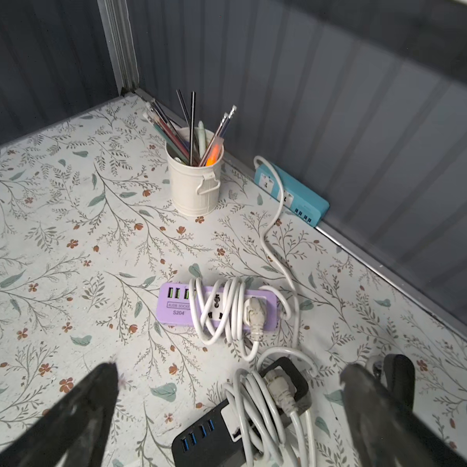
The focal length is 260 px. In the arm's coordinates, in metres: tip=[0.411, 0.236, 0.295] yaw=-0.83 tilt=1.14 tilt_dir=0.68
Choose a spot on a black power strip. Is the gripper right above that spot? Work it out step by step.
Black power strip: pixel (204, 445)
Spot straight below the gripper: (206, 427)
Gap right in the image: about -0.002 m
Gap up in the image: about -0.014 m
Image right, in the arm's axes = (cos(yaw), sin(yaw)) = (cos(-0.83), sin(-0.83)) = (0.675, -0.738)
Image up, in the arm's axes = (-sin(yaw), cos(yaw)) = (0.738, 0.675)
Move = gap right * image right + gap up * image up = -0.002 * (0.675, -0.738) + (-0.014) * (0.738, 0.675) = (-0.012, -0.008) m
Target = tip + move = (0.411, 0.236) + (-0.012, -0.008) = (0.399, 0.228) m
Length of the move = sqrt((-0.012)^2 + (-0.008)^2) = 0.014 m
Lined up (within 0.02 m)? 0.014 < 0.02, so yes
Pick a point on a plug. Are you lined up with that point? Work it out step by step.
Plug: pixel (253, 320)
Spot straight below the gripper: (206, 427)
Gap right in the image: about 0.047 m
Gap up in the image: about 0.096 m
Image right, in the arm's axes = (cos(yaw), sin(yaw)) = (cos(-0.83), sin(-0.83)) = (0.675, -0.738)
Image up, in the arm's axes = (-sin(yaw), cos(yaw)) = (0.738, 0.675)
Move = gap right * image right + gap up * image up = 0.047 * (0.675, -0.738) + 0.096 * (0.738, 0.675) = (0.103, 0.030) m
Target = tip + move = (0.411, 0.236) + (0.103, 0.030) = (0.514, 0.266) m
Length of the move = sqrt(0.103^2 + 0.030^2) = 0.107 m
Lined up (within 0.02 m)? 0.107 >= 0.02, so no
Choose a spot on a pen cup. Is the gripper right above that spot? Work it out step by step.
Pen cup: pixel (194, 182)
Spot straight below the gripper: (206, 427)
Gap right in the image: about -0.042 m
Gap up in the image: about 0.289 m
Image right, in the arm's axes = (cos(yaw), sin(yaw)) = (cos(-0.83), sin(-0.83)) = (0.675, -0.738)
Image up, in the arm's axes = (-sin(yaw), cos(yaw)) = (0.738, 0.675)
Move = gap right * image right + gap up * image up = -0.042 * (0.675, -0.738) + 0.289 * (0.738, 0.675) = (0.185, 0.226) m
Target = tip + move = (0.411, 0.236) + (0.185, 0.226) = (0.596, 0.462) m
Length of the move = sqrt(0.185^2 + 0.226^2) = 0.292 m
Lined up (within 0.02 m)? 0.292 >= 0.02, so no
